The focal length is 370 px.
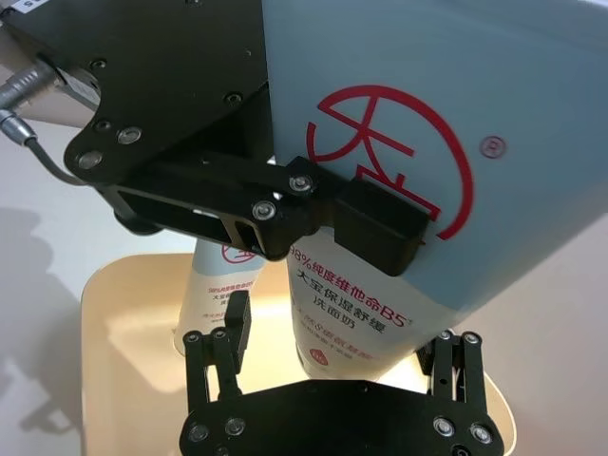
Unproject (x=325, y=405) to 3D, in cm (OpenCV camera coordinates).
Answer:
(0.6, 5.5, 11.6)

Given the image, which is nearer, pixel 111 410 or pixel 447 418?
pixel 447 418

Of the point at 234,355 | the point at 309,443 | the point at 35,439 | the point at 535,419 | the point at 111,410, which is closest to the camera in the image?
the point at 309,443

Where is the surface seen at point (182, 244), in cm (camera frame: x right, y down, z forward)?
(-14.8, 2.0, 45.0)

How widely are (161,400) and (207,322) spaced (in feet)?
0.279

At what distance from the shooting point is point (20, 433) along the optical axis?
0.863 feet

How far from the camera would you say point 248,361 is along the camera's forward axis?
374mm

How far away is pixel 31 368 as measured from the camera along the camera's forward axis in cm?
29.8

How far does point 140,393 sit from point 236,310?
218mm

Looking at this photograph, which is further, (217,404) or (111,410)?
(111,410)

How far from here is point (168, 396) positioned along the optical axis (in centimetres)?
31.6

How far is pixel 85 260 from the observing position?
0.394 meters

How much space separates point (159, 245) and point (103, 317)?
123 millimetres

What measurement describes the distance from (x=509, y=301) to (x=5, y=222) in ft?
1.729

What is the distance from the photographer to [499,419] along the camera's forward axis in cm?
34.6

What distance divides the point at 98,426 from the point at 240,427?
23.8 cm

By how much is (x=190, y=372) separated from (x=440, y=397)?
0.286ft

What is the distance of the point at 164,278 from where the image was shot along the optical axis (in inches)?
13.83

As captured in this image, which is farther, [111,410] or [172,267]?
[172,267]

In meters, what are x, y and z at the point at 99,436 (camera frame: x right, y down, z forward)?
(-0.154, 0.156, 0.276)

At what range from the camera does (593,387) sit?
0.297 metres

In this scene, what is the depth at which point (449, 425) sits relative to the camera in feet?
0.364

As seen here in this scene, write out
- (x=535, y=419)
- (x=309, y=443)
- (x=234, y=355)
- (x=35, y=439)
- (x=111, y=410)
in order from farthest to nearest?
1. (x=535, y=419)
2. (x=111, y=410)
3. (x=35, y=439)
4. (x=234, y=355)
5. (x=309, y=443)
